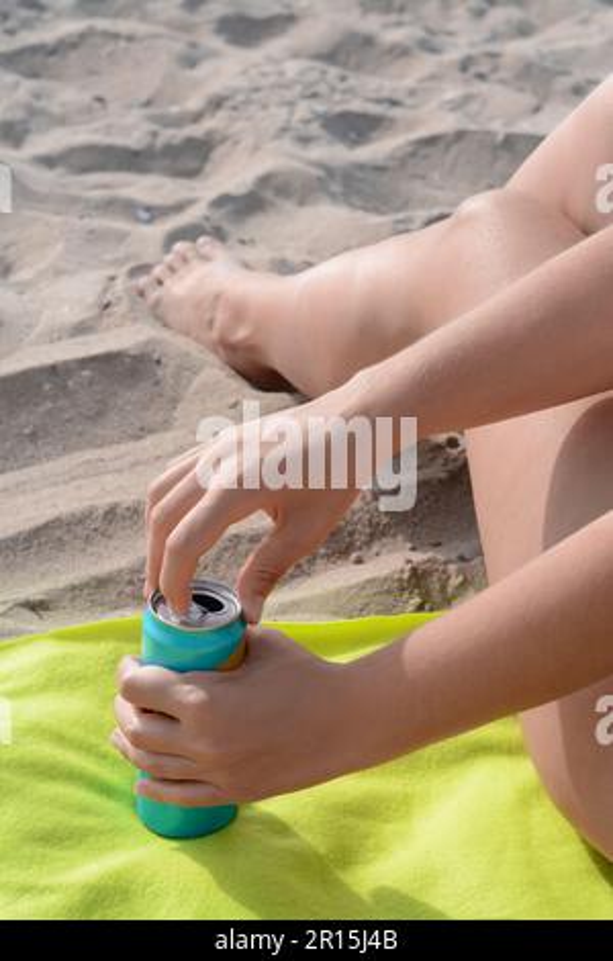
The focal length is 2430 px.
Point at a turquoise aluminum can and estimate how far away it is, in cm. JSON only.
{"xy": [184, 655], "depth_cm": 133.6}
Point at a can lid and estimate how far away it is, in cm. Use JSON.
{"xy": [201, 608], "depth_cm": 135.8}
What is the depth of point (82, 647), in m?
1.608
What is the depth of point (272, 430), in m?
1.384
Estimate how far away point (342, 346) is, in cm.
184.1
